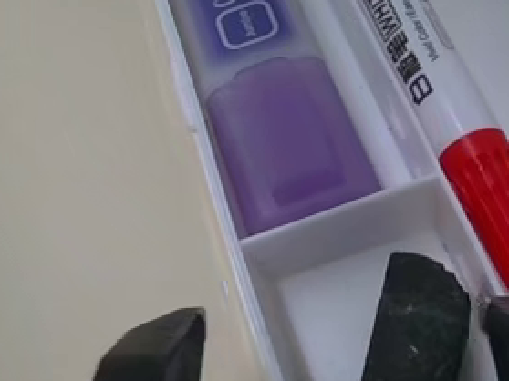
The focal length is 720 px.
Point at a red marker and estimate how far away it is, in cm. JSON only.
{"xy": [478, 161], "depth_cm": 12.8}
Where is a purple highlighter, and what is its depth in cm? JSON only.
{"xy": [292, 159], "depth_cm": 13.3}
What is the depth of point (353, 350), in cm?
12.7
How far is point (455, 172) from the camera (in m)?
0.130
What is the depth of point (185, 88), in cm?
14.6
